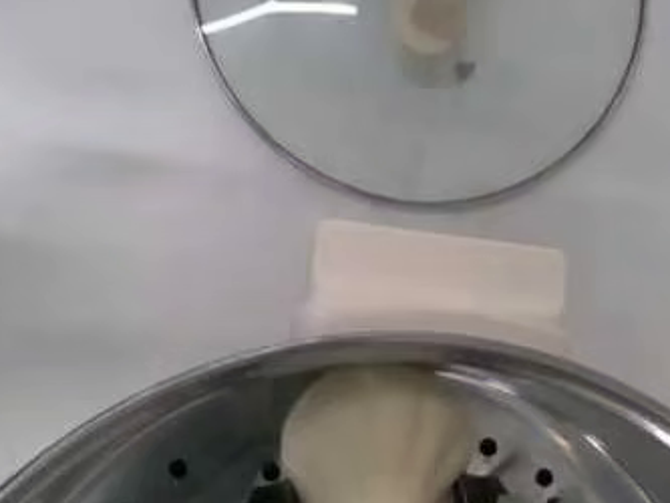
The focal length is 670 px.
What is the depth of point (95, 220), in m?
0.384
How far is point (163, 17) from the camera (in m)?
0.390
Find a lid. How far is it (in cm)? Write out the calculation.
Pixel: (425, 73)
Edge pixels: (224, 81), (624, 81)
Span in pixels = 624 - 224 = 400 px
Actual span: about 23.9 cm
Distance from the camera = focal length * actual span / span in pixels = 670 * 23.9 / 400 = 40.0 cm
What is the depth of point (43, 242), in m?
0.381
